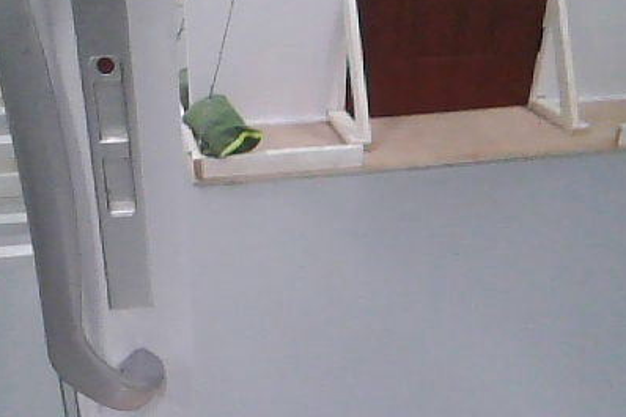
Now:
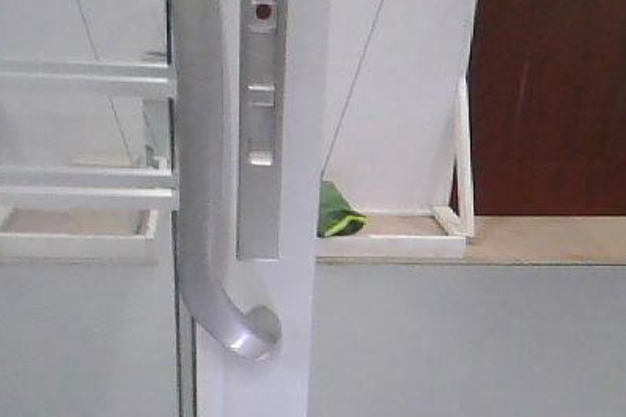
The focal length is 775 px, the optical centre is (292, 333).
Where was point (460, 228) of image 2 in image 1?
[356, 134]
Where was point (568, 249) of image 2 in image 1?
[462, 148]
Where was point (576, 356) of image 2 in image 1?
[471, 261]
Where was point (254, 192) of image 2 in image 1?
[119, 244]
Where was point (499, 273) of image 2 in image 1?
[396, 178]
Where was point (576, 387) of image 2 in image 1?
[472, 294]
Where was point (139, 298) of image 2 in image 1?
[12, 348]
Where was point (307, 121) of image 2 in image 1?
[166, 173]
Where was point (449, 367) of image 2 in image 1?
[351, 284]
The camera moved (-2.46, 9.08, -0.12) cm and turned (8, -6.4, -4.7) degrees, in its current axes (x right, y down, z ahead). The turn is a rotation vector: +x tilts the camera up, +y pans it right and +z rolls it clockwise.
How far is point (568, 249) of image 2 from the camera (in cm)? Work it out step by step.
Same point in image 1: (462, 148)
Lens distortion: small
With the camera's turn undone = (462, 148) rotated by (-8, 6.4, 4.7) degrees = (561, 273)
Shift in y = 273 - 249 = 24 px
Pixels from centre = 273 - 333 = -60 px
Depth = (focal length * move down - pixels from centre * move ahead) / shift = (775 * 9.08 - (-60) * (-0.12)) / 24 = (7037 - 7.2) / 24 = 7029.8 / 24 = 292.9 cm
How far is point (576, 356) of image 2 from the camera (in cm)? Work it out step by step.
Same point in image 1: (471, 261)
Lens distortion: small
With the camera's turn undone = (471, 261) rotated by (-8, 6.4, 4.7) degrees = (566, 388)
Shift in y = 388 - 356 = 32 px
Pixels from centre = 388 - 333 = 55 px
Depth = (focal length * move down - pixels from centre * move ahead) / shift = (775 * 9.08 - 55 * (-0.12)) / 32 = (7037 - (-6.6)) / 32 = 7043.6 / 32 = 220.1 cm
